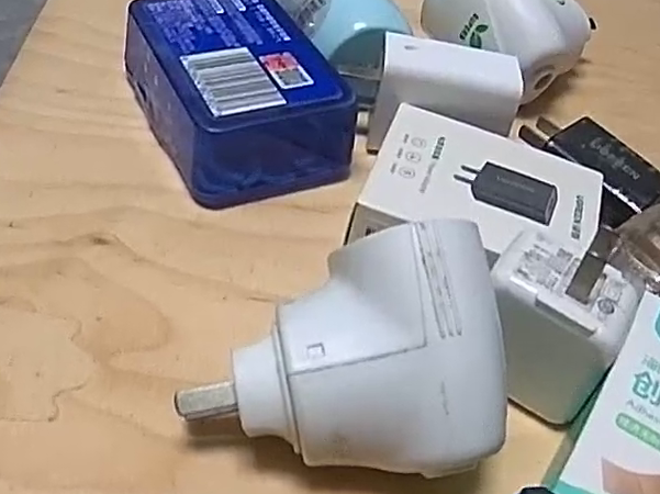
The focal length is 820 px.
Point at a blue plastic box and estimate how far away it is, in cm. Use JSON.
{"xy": [246, 107], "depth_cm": 23.3}
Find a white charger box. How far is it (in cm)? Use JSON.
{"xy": [442, 166], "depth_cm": 23.0}
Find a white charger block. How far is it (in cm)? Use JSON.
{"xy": [478, 87], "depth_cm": 24.4}
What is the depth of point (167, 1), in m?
0.267
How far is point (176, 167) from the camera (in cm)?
26.2
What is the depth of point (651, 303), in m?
0.195
